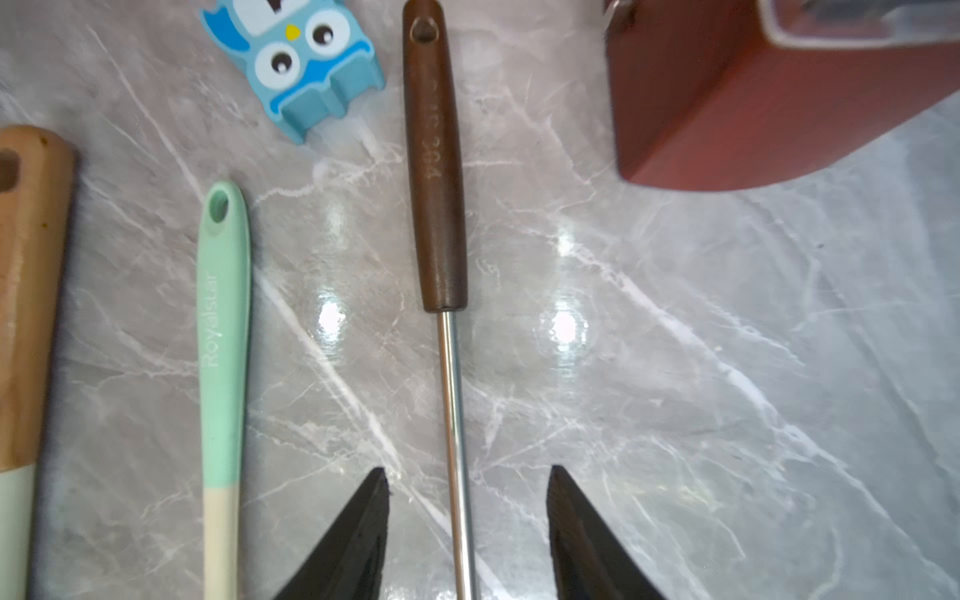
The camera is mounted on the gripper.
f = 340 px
Q: The spoon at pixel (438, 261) closer than 3 centimeters to the fingertips?
A: no
Q: Say how the jaws should travel, in their own frame, to arrive at the owl toy. [cm] Leave out the unit. Use signs: + is right and up and forward.
A: -6.7, 10.2, 9.0
